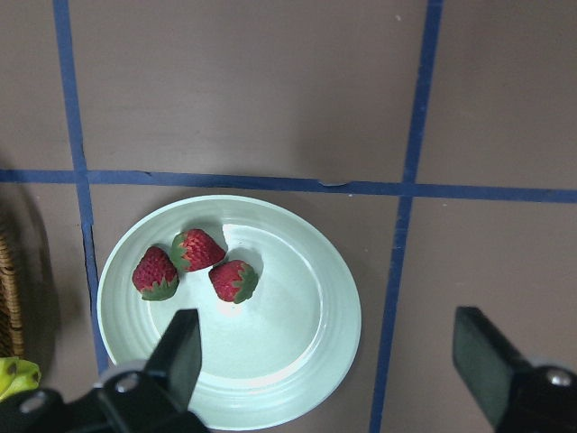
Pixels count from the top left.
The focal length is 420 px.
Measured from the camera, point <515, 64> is 10.6 inches away.
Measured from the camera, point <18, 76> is 11.2 inches away.
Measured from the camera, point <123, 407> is 3.5 inches away.
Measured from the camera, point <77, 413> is 3.8 inches away.
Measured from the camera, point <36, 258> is 12.9 inches away.
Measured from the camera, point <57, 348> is 14.0 inches away.
